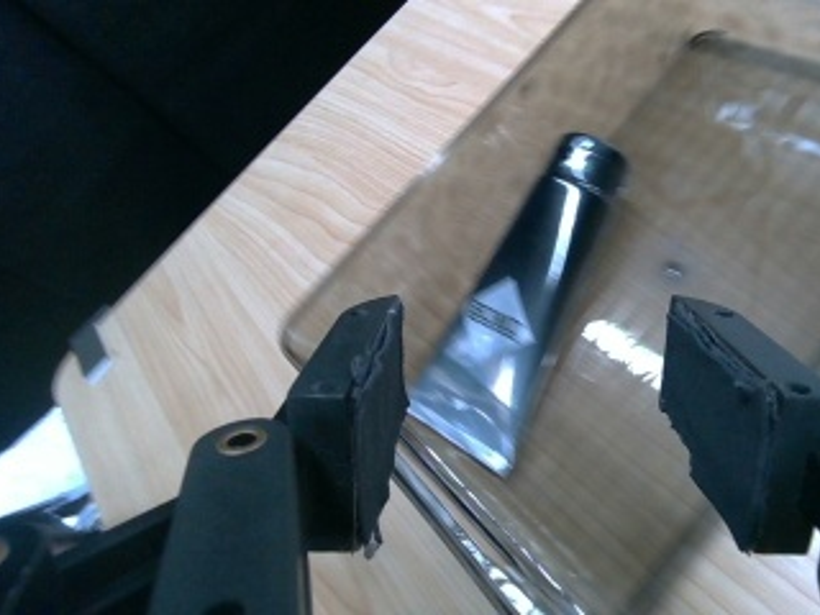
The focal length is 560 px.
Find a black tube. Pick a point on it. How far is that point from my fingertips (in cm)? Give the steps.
Where the fingertips would meet: at (529, 349), depth ≈ 11.2 cm
Black tube: at (526, 301), depth ≈ 23.6 cm
Forward = object depth − fingertip depth = 23.6 − 11.2 = 12.4 cm
Right of the fingertips ≈ 0.9 cm
Down from the fingertips ≈ -1.2 cm
Distance = √(forward² + right² + down²) = √(12.4² + 0.9² + (-1.2)²) = 12.5 cm
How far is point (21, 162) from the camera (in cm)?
92.6
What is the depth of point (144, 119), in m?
1.037
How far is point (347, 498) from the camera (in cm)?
7.3
